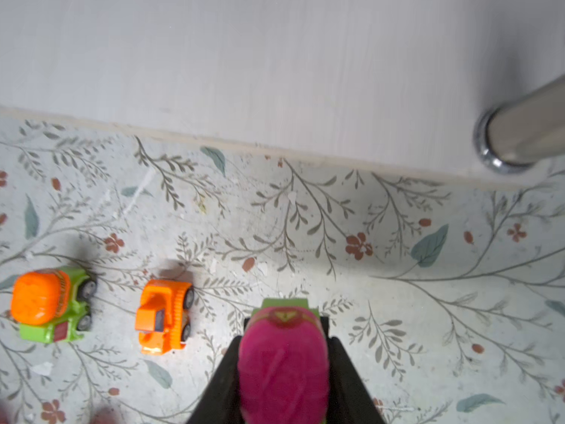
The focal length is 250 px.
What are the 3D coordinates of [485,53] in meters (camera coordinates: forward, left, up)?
(0.114, -0.095, 0.069)

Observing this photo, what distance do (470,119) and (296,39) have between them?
89 millimetres

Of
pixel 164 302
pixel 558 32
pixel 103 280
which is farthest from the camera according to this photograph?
pixel 103 280

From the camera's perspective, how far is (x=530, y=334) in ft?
0.559

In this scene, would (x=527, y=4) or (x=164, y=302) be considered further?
(x=164, y=302)

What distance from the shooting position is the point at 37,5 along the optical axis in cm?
12.9

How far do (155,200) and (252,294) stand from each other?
0.097 meters

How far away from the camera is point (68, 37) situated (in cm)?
12.8

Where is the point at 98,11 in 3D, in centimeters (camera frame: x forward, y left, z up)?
(12.6, 9.2, 9.4)

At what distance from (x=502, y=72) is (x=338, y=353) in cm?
13.6

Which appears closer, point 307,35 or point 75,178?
point 307,35

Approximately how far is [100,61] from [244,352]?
14.4 centimetres

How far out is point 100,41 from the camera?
0.414 ft

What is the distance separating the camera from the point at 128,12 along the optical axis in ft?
0.411

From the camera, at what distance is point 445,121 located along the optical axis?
0.114 metres

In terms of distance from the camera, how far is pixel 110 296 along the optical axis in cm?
19.2

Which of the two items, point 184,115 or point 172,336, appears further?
point 172,336

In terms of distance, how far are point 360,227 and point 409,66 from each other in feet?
0.323

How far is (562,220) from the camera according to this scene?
0.171 m

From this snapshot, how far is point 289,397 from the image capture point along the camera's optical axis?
7.1cm

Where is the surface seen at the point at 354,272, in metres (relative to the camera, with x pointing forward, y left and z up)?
(0.180, -0.052, -0.040)

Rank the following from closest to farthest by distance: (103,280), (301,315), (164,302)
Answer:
(301,315)
(164,302)
(103,280)

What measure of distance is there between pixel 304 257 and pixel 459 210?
0.375 feet
